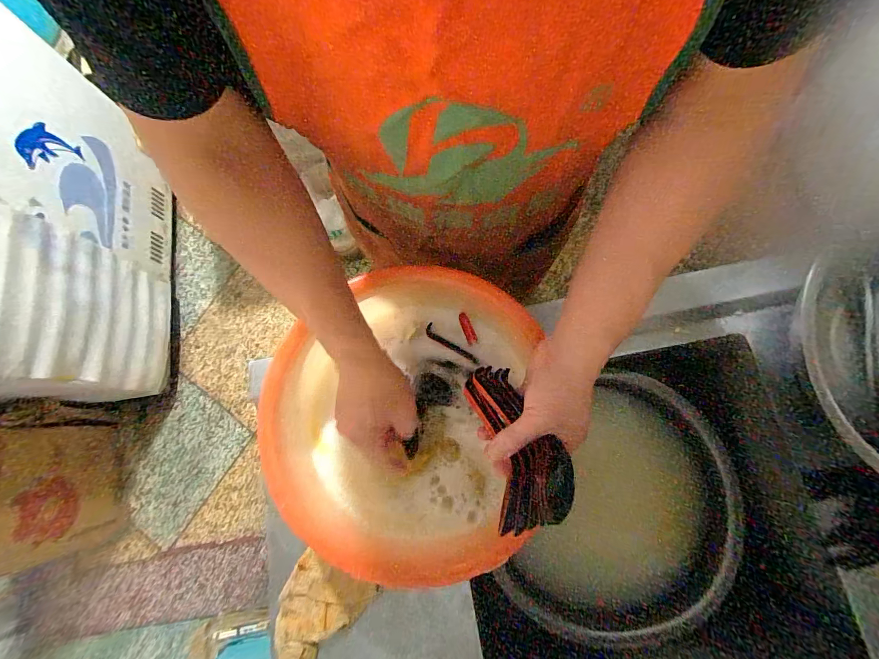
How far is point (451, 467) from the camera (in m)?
0.408
